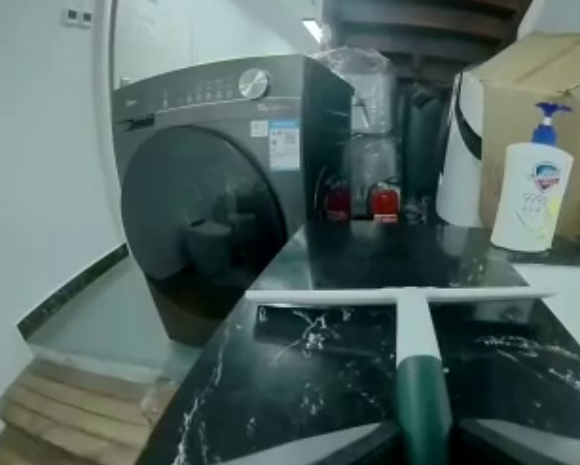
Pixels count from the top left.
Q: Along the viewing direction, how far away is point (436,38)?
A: 1783 mm
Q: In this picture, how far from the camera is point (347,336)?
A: 191 mm
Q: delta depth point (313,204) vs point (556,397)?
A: 625 mm
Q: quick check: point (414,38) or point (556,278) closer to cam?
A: point (556,278)
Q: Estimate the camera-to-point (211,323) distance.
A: 908 mm
